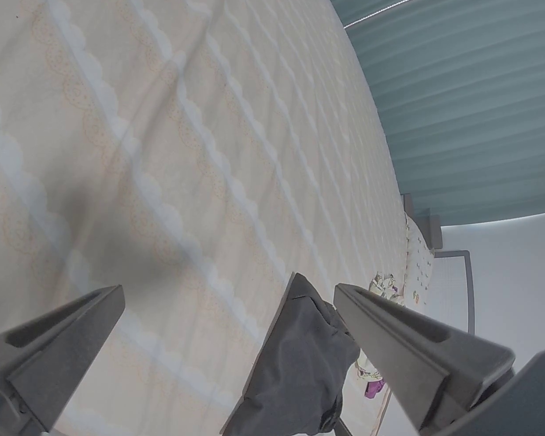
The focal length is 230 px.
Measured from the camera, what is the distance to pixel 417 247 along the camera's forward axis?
1350 mm

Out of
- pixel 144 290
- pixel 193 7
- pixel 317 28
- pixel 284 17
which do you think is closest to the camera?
pixel 144 290

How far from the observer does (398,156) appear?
5.133 ft

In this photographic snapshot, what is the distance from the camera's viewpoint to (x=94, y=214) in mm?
115

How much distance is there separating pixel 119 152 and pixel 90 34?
96 mm

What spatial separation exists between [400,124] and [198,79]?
161.6 cm

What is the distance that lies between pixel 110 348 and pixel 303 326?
214mm

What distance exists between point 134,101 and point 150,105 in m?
0.014

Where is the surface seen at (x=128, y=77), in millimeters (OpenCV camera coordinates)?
(-103, -102, 126)

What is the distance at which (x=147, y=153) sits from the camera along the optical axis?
14.5 centimetres

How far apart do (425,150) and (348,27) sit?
963mm

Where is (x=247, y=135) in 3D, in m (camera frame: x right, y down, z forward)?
(-0.026, -0.088, 0.236)

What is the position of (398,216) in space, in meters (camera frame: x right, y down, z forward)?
(0.694, 0.007, 1.217)

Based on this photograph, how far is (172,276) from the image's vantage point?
161 millimetres

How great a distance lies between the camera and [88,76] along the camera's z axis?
0.334ft

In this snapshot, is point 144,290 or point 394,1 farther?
point 394,1

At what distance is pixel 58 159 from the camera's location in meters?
0.094

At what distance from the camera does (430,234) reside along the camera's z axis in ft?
5.486

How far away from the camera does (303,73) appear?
0.371 m

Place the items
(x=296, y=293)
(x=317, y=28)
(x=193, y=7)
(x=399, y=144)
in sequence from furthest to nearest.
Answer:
1. (x=399, y=144)
2. (x=317, y=28)
3. (x=296, y=293)
4. (x=193, y=7)

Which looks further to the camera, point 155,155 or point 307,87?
point 307,87

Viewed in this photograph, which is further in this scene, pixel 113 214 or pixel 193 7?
pixel 193 7

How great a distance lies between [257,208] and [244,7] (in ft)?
0.963
